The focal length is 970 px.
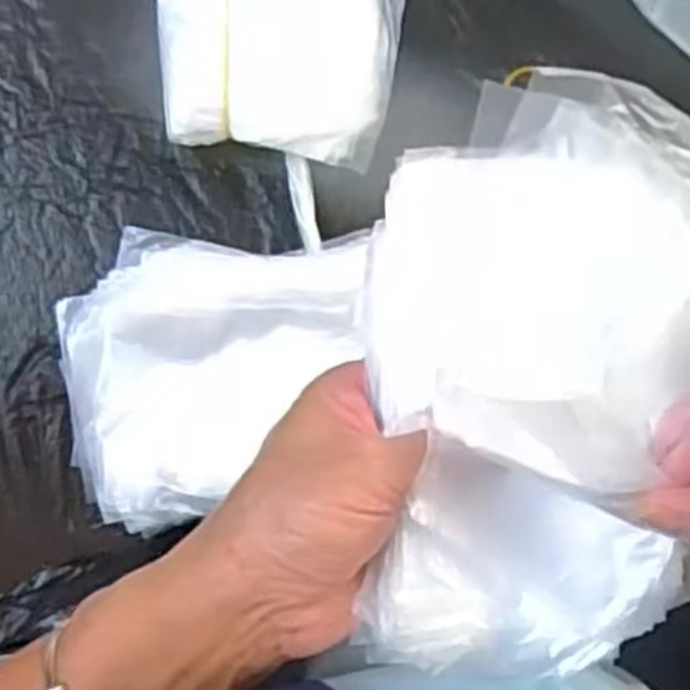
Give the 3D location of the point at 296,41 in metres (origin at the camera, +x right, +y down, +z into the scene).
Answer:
(-0.020, -0.124, 0.405)

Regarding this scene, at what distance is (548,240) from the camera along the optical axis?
0.932ft

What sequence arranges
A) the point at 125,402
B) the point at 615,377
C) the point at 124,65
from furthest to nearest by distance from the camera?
the point at 124,65 → the point at 125,402 → the point at 615,377

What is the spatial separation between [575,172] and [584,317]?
44 millimetres

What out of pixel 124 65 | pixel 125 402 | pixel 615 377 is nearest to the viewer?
pixel 615 377

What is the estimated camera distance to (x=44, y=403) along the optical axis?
0.417m

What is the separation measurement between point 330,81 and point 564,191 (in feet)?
0.503

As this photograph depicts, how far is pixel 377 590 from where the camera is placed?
0.985ft

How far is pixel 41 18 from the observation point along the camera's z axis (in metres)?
0.425

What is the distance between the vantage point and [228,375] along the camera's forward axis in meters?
0.381

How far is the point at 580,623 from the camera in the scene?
0.998 feet

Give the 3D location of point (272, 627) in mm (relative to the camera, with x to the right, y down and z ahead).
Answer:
(-21, 84, 286)

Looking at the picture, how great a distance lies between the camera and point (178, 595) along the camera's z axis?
0.278 metres

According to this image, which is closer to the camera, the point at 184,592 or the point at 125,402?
the point at 184,592

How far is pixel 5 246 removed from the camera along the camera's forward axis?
41.6cm

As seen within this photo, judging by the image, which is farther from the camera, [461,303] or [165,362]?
[165,362]

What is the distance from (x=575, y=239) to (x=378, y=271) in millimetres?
60

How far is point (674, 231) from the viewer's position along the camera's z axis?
282mm

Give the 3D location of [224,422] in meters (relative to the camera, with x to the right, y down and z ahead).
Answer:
(-0.047, 0.030, 0.378)

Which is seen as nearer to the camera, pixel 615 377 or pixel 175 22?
pixel 615 377

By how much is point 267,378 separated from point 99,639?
130 millimetres

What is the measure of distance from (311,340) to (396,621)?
0.124 m
